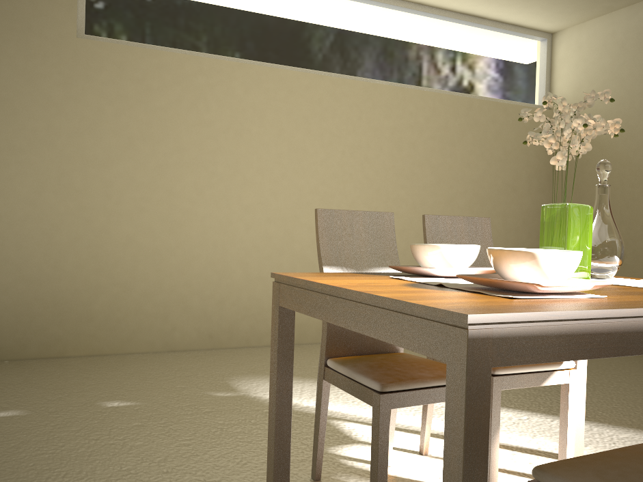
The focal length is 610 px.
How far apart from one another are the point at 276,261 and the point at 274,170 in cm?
72

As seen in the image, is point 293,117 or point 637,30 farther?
point 637,30

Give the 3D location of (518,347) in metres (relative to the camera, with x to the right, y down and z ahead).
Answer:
(0.38, 0.20, 1.16)

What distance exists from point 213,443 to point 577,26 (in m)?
5.26

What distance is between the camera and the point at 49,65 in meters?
4.06

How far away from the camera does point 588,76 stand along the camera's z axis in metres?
5.73

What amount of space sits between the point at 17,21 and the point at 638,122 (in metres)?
4.92

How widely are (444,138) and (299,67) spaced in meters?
1.48

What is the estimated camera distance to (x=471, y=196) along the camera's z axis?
5636 mm

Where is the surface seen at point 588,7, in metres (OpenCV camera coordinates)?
(2.37, -2.08, 5.41)

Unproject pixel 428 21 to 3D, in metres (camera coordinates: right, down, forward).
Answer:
(0.97, -1.99, 5.51)

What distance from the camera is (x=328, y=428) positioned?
287 cm

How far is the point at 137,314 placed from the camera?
4360 millimetres

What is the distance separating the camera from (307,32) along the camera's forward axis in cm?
500

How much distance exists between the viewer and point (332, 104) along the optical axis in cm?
499

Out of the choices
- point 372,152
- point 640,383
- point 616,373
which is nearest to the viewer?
point 640,383

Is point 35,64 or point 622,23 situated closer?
point 35,64

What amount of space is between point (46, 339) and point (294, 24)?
3.07 metres

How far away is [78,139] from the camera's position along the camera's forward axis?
4.16 m

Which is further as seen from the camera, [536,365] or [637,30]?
[637,30]

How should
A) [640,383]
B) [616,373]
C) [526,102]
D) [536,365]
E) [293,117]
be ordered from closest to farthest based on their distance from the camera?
[536,365]
[640,383]
[616,373]
[293,117]
[526,102]

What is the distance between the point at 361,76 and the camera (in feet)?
17.1

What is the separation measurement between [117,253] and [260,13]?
2200 mm
